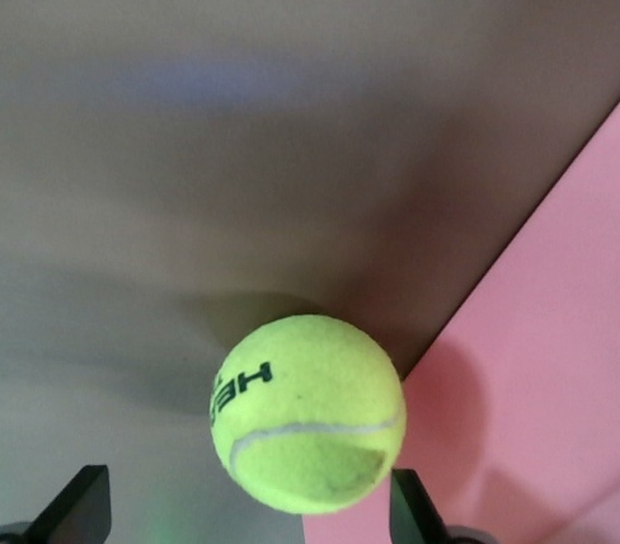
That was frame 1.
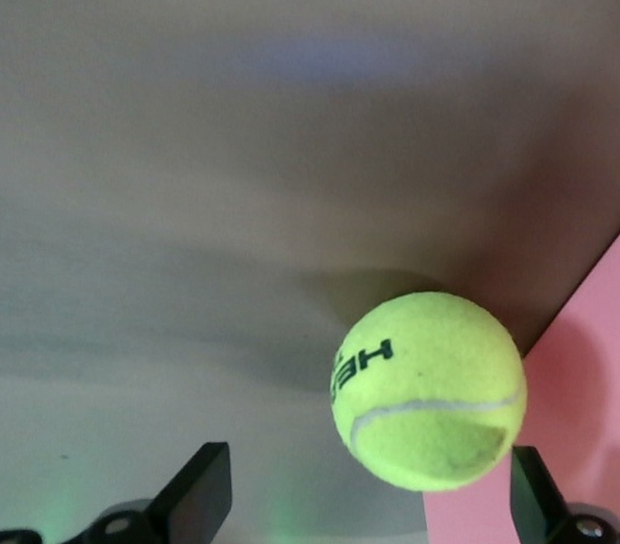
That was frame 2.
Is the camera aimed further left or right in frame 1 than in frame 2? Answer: right
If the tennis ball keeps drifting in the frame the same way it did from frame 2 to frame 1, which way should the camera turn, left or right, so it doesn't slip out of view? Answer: left
